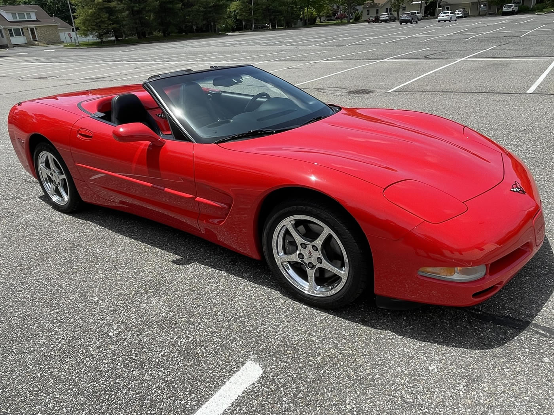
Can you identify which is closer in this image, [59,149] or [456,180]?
[456,180]

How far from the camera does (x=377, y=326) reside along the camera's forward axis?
7.65ft

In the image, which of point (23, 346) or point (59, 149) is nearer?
point (23, 346)

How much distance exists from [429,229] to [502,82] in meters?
8.83

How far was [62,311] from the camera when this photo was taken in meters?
2.67

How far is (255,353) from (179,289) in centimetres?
81

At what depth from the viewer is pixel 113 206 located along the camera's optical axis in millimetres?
3580

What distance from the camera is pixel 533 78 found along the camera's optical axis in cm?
958

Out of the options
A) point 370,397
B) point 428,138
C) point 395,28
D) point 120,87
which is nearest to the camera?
point 370,397

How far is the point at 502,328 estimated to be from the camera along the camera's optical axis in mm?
2225

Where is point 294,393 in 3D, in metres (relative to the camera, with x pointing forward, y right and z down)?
(1.95, 0.08, 0.84)

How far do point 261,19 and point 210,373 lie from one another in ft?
225

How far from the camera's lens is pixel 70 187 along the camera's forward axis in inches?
153

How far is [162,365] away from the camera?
2189 mm

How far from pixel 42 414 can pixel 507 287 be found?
8.23ft

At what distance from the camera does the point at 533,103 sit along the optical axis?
725 cm

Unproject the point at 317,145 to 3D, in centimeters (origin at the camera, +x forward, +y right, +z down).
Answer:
(260, 25, -37)

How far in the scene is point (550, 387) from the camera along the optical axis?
73.7 inches

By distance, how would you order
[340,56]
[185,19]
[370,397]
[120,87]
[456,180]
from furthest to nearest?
[185,19] > [340,56] > [120,87] > [456,180] > [370,397]

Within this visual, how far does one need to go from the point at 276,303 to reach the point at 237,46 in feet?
95.1

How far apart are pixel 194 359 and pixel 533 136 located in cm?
513

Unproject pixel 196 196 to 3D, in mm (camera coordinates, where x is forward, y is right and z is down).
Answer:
(2789, -516, -73)

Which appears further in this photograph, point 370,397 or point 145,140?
point 145,140
